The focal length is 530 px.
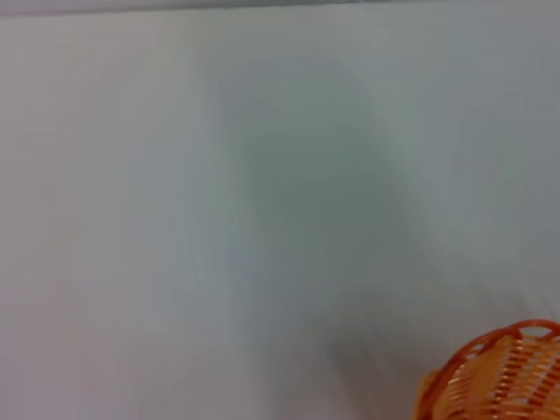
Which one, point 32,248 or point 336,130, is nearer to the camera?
point 32,248

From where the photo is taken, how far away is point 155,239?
26.4 centimetres

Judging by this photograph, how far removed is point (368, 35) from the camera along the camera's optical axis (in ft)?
1.25

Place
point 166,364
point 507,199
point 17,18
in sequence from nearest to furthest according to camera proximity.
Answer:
point 166,364, point 17,18, point 507,199

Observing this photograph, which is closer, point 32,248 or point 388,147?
point 32,248

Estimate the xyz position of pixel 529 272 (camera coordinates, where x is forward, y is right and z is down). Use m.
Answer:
(0.334, 0.158, 0.037)

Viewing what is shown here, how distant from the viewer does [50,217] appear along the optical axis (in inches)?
9.93

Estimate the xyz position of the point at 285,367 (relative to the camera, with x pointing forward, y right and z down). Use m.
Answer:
(0.256, 0.005, 0.074)

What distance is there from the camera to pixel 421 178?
1.106ft

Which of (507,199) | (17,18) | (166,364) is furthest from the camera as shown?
(507,199)

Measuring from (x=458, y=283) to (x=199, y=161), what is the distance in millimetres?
165

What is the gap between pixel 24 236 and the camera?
0.24 m

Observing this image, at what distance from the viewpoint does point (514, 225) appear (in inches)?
13.66

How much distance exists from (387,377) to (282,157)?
0.13 m

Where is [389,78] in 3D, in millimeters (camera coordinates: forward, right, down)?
(368, 79, -92)

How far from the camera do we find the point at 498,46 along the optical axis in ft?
1.40

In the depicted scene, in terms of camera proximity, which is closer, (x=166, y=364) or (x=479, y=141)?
(x=166, y=364)

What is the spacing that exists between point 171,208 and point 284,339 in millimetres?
88

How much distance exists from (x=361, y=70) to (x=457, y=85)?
3.05 inches

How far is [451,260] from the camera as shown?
0.32 m

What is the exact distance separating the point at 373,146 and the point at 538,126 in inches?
5.89

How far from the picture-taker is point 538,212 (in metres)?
0.36

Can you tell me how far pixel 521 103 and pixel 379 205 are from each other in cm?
17.0
